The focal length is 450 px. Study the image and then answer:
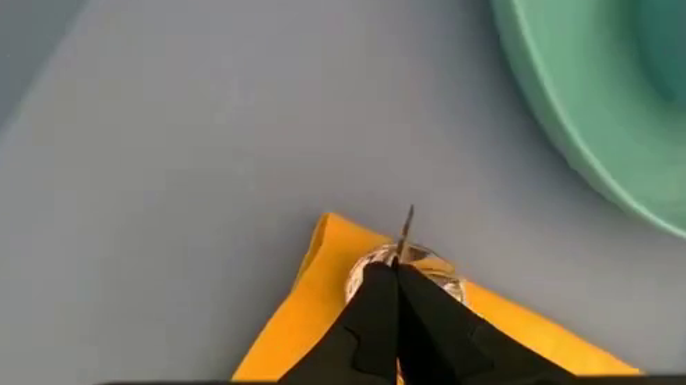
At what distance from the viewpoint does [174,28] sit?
14.7cm

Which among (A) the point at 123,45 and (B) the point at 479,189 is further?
(B) the point at 479,189

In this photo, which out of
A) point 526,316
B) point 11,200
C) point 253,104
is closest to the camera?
point 11,200

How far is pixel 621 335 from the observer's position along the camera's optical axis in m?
0.22

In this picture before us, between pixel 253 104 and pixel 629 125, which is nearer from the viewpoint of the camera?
pixel 253 104

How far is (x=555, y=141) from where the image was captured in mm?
181

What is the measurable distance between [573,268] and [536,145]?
6.1 cm

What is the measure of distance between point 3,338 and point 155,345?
4.1cm

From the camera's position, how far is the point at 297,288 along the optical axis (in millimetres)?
150

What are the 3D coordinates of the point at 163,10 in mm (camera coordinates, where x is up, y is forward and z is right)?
(59, 146, -58)

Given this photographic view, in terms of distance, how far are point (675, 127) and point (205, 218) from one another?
228 mm

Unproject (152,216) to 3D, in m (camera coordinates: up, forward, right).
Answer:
(-0.008, 0.143, -0.060)

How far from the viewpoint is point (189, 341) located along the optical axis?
14.6 centimetres

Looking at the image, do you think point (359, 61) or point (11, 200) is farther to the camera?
point (359, 61)

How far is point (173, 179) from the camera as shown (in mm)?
146

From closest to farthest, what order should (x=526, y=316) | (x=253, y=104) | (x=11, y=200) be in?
(x=11, y=200)
(x=253, y=104)
(x=526, y=316)

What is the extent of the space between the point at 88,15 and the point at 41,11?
13mm

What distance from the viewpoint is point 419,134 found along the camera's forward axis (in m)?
0.18

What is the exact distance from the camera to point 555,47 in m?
0.20

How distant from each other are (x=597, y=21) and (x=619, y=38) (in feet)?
0.05

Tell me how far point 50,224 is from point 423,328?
0.12 metres

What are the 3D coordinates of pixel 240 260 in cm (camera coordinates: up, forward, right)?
(-2.3, 15.3, -3.5)

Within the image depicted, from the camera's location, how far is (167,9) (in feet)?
0.48
